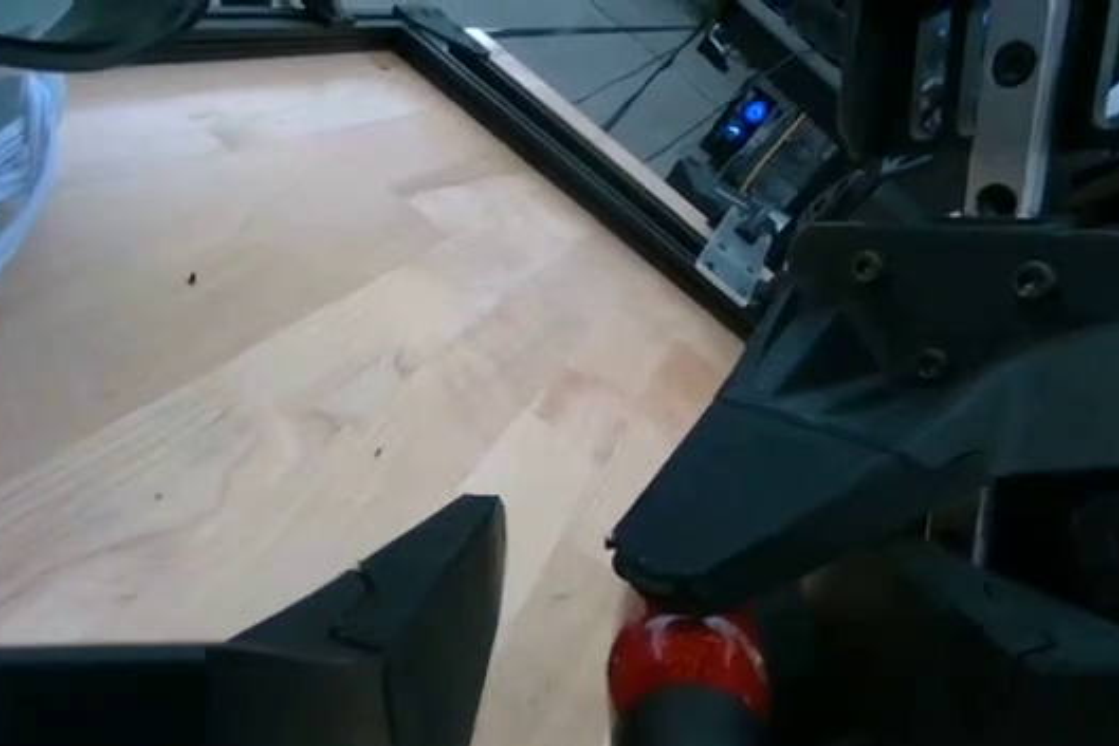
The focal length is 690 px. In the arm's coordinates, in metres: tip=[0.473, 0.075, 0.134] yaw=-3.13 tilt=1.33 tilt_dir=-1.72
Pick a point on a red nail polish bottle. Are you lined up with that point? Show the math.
Red nail polish bottle: at (688, 660)
Where the gripper would land if it went straight down: (646, 506)
Gap right in the image: about -0.007 m (measured parallel to the ground, though from here the point appears right of the landing spot)
Gap up in the image: about -0.036 m
Image right, in the arm's axes = (cos(yaw), sin(yaw)) = (cos(-3.13), sin(-3.13)) = (-1.000, -0.012)
Image up, in the arm's axes = (-sin(yaw), cos(yaw)) = (0.012, -1.000)
Move = gap right * image right + gap up * image up = -0.007 * (-1.000, -0.012) + (-0.036) * (0.012, -1.000) = (0.007, 0.036) m
New position = tip + move = (0.473, 0.075) + (0.007, 0.036) = (0.480, 0.111) m
Distance to move = sqrt(0.007^2 + 0.036^2) = 0.037 m
Lined up (within 0.02 m)? 0.037 >= 0.02, so no
